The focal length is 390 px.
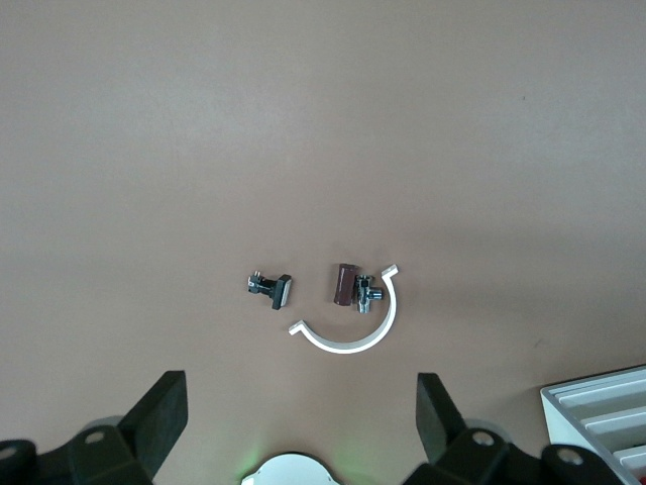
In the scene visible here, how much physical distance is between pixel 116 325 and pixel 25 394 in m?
0.224

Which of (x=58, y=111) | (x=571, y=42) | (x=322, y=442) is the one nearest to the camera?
(x=571, y=42)

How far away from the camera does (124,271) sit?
63.4cm

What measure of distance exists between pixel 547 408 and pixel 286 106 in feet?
2.067

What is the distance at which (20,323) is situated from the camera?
0.660 metres

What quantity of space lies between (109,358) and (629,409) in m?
0.856

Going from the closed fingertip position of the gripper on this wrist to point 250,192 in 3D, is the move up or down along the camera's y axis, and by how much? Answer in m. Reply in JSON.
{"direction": "up", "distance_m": 0.145}

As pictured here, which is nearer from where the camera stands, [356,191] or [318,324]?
[356,191]

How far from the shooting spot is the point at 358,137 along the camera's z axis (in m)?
0.578

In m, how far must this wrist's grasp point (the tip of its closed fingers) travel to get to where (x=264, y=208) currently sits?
0.464

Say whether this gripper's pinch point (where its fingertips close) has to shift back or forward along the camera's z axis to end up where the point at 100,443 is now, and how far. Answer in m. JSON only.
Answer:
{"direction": "back", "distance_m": 0.062}

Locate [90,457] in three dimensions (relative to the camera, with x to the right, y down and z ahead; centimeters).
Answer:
(-5.9, 5.2, 9.7)

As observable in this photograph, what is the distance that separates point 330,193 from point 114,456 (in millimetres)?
521

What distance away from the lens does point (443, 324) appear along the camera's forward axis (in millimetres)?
633

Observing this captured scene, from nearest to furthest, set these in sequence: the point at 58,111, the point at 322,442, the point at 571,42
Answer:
1. the point at 571,42
2. the point at 58,111
3. the point at 322,442

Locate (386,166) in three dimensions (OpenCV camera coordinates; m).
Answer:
(0.089, -0.120, 0.585)

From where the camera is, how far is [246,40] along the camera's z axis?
0.555 meters

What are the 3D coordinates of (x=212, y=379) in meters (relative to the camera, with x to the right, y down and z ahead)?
(-0.195, 0.227, 0.669)

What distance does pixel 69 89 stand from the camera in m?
0.577

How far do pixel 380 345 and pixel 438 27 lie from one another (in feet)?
1.586

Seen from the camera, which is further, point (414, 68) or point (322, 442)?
point (322, 442)

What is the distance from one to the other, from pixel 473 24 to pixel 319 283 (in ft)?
1.427

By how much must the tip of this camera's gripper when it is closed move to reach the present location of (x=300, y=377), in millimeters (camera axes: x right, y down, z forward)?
(-34, 159, 498)

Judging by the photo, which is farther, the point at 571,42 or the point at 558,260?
the point at 558,260

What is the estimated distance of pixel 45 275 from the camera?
64.0cm

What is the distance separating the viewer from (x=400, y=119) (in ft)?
1.870

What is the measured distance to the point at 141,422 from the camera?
0.378ft
